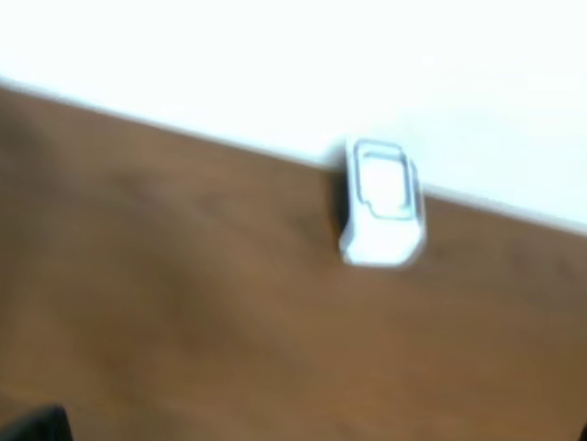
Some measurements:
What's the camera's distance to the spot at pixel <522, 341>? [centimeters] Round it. 66 centimeters
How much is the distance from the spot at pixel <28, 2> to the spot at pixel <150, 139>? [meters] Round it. 0.18 meters
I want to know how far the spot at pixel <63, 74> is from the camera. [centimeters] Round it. 61 centimeters
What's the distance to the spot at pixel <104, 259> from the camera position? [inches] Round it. 21 inches
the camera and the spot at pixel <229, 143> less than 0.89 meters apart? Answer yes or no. Yes
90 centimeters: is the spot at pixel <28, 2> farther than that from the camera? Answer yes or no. No
